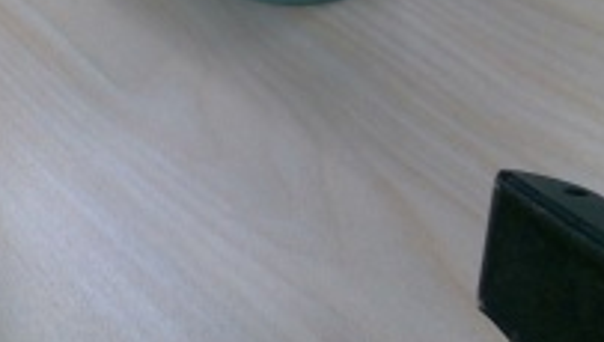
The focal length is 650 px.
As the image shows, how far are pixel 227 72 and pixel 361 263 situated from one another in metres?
0.064

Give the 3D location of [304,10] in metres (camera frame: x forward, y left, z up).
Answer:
(0.195, 0.000, 0.048)

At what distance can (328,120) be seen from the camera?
172mm

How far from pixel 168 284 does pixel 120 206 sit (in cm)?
2.3

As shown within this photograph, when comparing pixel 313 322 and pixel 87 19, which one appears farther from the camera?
pixel 87 19

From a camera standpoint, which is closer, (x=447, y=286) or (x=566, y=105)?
(x=447, y=286)

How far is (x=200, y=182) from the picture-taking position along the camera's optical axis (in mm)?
156

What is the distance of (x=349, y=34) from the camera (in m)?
0.192

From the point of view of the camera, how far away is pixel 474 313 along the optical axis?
0.147 meters

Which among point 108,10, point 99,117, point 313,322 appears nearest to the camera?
point 313,322

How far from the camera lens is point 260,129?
167mm

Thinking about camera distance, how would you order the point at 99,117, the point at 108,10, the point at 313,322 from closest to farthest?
the point at 313,322, the point at 99,117, the point at 108,10

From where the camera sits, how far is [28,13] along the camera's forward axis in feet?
0.593

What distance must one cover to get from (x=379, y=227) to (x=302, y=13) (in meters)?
0.073

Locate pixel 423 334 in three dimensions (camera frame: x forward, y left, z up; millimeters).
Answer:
(143, -25, -34)

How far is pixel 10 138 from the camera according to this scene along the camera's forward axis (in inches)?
6.10

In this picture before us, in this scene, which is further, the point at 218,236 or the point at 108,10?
the point at 108,10

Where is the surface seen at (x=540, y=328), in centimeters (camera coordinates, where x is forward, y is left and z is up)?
(9.0, -3.0, -2.0)

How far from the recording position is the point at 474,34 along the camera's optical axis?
0.649 ft

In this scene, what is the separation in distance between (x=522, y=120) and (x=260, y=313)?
8.9 centimetres

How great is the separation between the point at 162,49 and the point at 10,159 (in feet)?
0.175

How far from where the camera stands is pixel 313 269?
147mm

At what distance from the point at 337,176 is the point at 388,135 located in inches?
0.77
